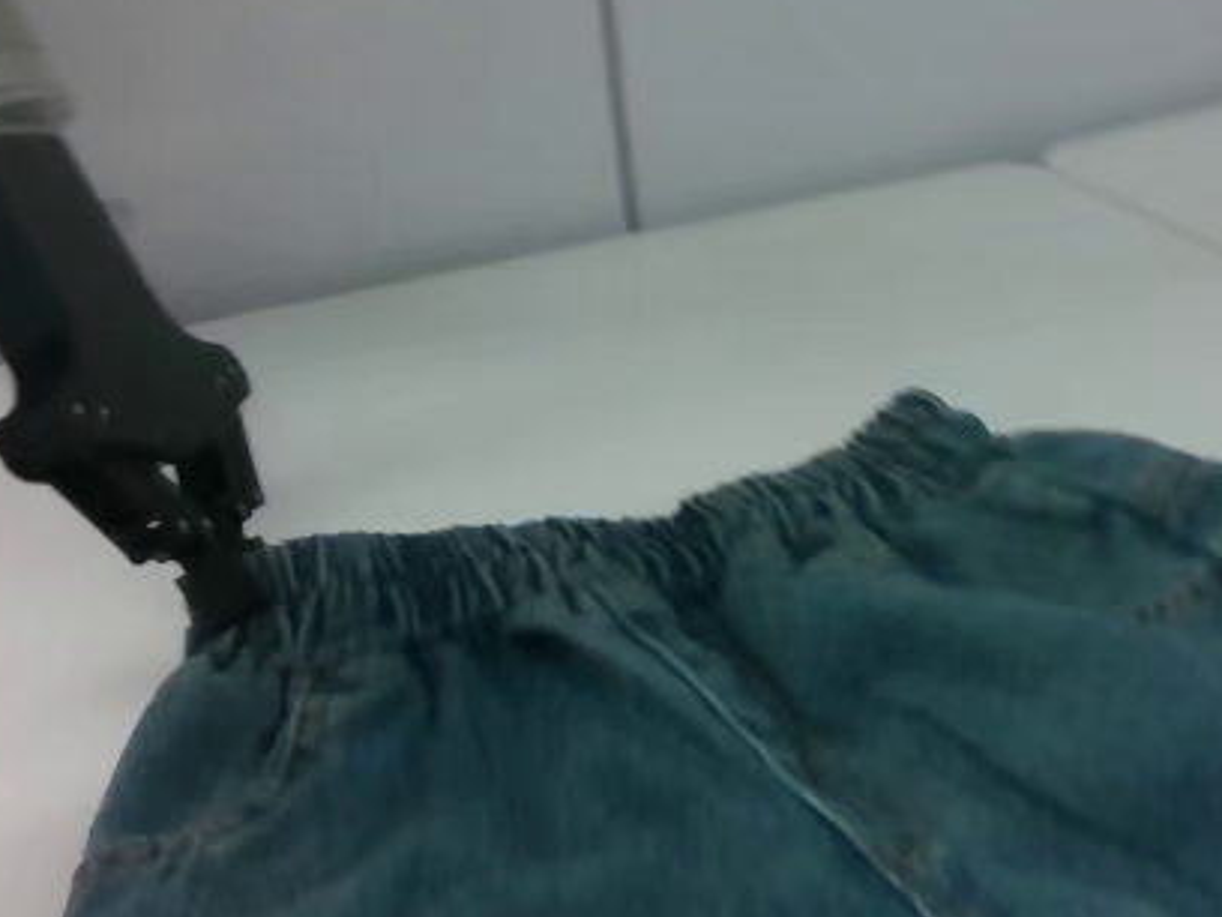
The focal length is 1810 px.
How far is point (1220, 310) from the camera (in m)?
0.70
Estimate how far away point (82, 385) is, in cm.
48.8
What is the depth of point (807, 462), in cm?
56.6
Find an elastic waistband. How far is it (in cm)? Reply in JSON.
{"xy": [345, 591], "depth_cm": 50.8}
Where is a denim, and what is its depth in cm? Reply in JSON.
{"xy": [956, 774], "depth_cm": 42.7}
